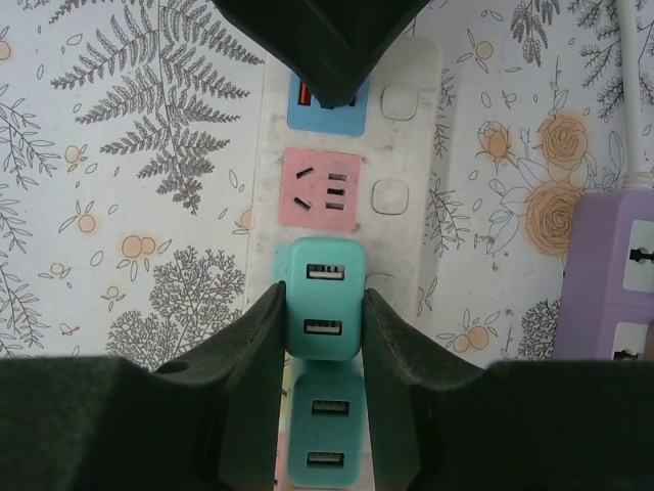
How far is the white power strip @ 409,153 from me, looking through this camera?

17.8 centimeters

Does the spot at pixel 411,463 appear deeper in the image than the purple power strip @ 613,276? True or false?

False

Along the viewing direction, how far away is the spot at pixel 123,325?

20.0 centimeters

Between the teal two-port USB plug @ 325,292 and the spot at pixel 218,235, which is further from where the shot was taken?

The spot at pixel 218,235

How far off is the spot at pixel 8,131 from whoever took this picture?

19.1 centimeters

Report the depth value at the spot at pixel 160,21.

19.4 centimeters

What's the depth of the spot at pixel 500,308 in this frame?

21.7 centimeters

